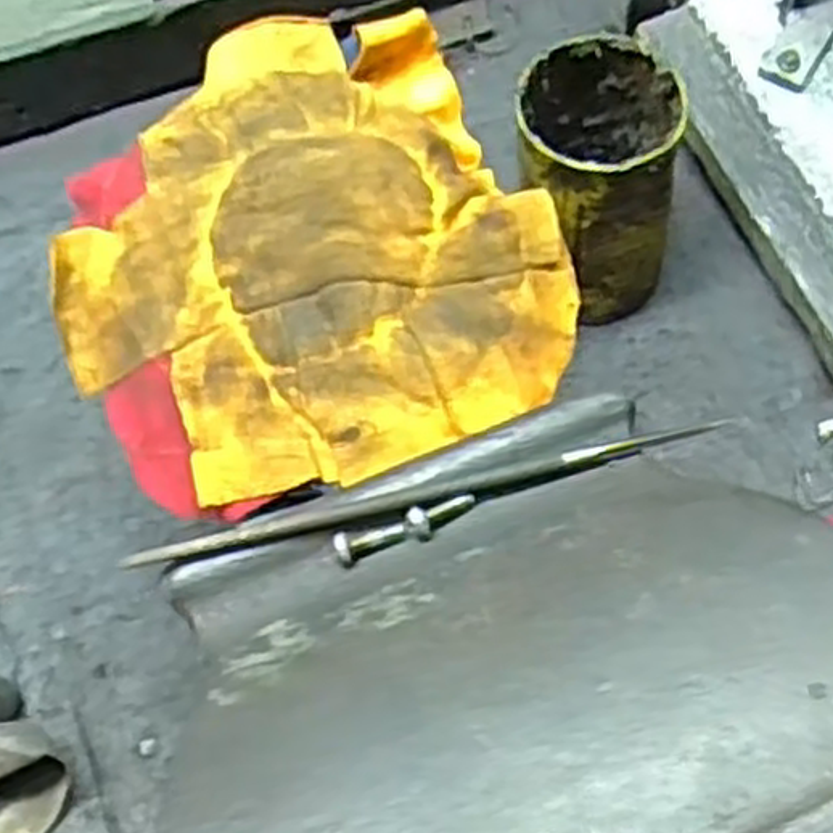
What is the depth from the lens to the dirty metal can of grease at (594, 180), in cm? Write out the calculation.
Edges: (592, 35), (618, 321)
Actual size across the line of sight ≈ 13.6 cm
Size in pixels = √((618 - 592)² + (321 - 35)²) = 287 px
Focal length ≈ 1130 px
Depth = focal length · actual size / size in pixels = 1130 · 13.6 / 287 = 53.5 cm
